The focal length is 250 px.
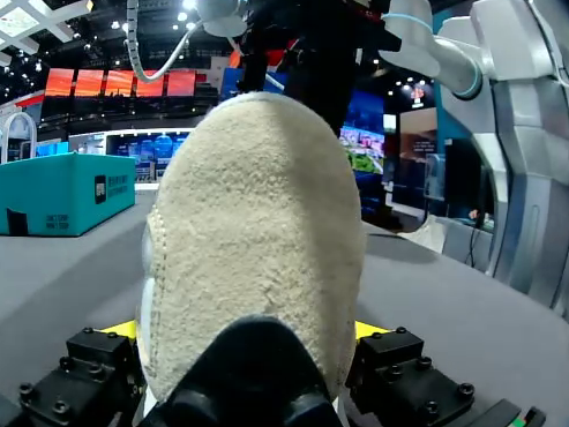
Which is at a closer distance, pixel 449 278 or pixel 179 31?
pixel 449 278

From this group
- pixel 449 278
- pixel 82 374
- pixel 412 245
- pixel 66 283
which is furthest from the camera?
pixel 412 245

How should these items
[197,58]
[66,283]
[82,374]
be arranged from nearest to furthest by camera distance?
[82,374] < [66,283] < [197,58]

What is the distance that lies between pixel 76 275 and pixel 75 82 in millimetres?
6470

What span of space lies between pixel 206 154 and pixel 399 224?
4.089m

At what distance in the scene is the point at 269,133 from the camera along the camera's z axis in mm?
68

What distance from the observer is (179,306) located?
0.184 ft

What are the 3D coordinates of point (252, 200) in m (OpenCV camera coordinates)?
(-0.009, -0.004, 0.065)

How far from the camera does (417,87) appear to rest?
410.2 centimetres

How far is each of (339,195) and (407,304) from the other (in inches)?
7.27

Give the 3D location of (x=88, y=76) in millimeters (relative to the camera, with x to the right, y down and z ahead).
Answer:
(-4332, -3330, 3583)

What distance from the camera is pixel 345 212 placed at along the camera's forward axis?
73mm

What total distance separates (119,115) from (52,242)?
17.646 feet

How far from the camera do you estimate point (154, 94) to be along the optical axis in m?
4.206

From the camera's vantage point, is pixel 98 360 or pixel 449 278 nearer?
pixel 98 360

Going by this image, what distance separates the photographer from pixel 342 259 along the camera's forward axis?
69 mm

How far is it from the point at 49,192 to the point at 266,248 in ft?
1.395

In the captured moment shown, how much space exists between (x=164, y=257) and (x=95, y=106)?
238.42 inches

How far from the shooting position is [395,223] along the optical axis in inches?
145.42

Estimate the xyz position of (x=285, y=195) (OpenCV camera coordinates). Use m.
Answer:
(0.000, -0.005, 0.067)

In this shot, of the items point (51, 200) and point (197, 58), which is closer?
point (51, 200)

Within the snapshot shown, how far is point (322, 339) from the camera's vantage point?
61 millimetres

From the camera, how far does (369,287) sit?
234 millimetres
